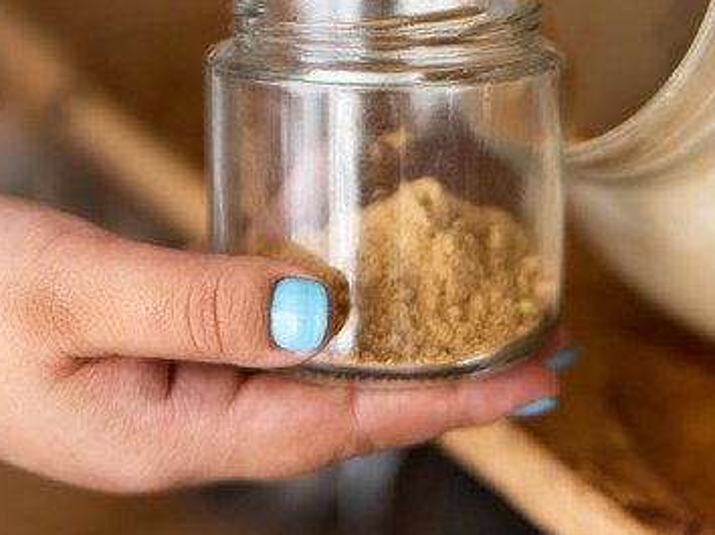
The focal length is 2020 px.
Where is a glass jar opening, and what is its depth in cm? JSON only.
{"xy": [378, 17], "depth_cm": 41.6}
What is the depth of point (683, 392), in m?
0.473
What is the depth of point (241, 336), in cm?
40.6
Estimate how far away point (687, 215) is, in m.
0.444
